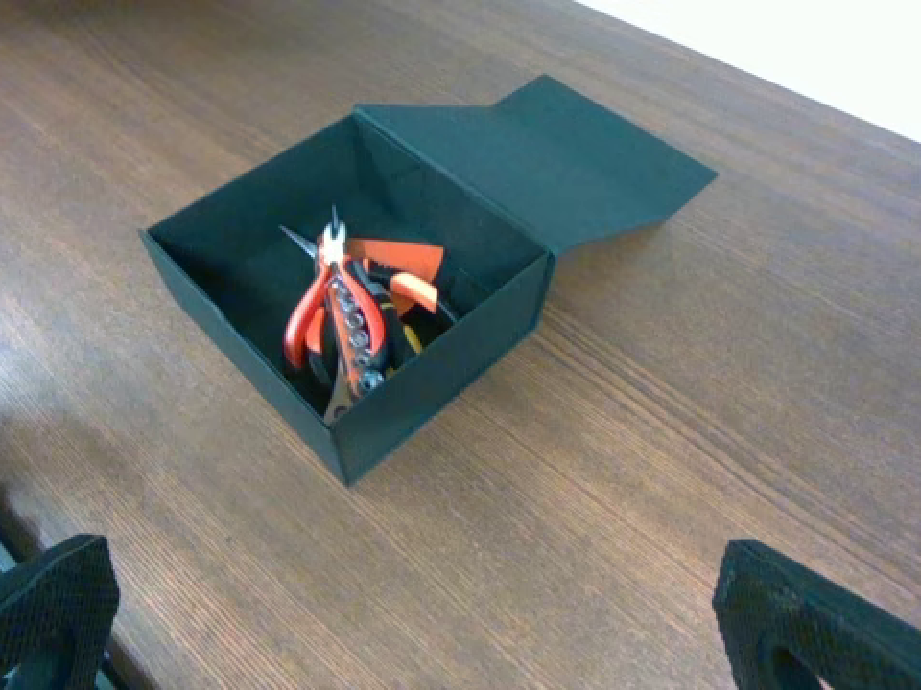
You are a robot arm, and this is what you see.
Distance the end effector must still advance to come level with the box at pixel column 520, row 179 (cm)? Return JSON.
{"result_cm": 40.0}
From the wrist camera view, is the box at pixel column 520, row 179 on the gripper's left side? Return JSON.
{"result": false}
